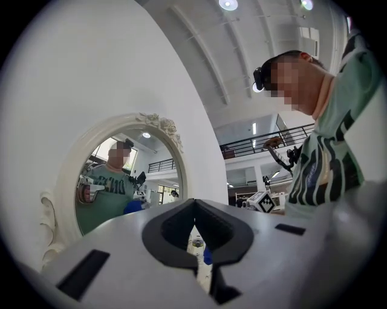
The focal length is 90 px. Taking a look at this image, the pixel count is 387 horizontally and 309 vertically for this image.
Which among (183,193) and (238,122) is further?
(238,122)

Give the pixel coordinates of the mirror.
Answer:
[130, 181]

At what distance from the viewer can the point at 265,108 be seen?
4.22m

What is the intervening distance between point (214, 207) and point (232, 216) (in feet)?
0.07

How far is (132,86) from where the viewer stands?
0.31 metres

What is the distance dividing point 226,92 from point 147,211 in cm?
563.0

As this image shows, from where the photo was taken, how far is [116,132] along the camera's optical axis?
238mm

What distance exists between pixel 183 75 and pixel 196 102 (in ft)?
1.39

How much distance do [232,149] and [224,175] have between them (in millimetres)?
2874

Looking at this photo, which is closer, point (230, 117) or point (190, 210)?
point (190, 210)

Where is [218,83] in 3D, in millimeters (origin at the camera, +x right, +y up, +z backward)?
(1209, 3573, -3757)

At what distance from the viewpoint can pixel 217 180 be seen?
116.8cm

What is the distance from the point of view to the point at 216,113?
5.20 meters

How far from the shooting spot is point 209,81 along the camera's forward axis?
3.70 m

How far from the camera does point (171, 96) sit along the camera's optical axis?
593mm

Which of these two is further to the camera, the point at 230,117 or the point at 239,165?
the point at 230,117

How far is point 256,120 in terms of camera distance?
4.75 metres

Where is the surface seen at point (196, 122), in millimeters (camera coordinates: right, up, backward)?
(28, 341, -937)
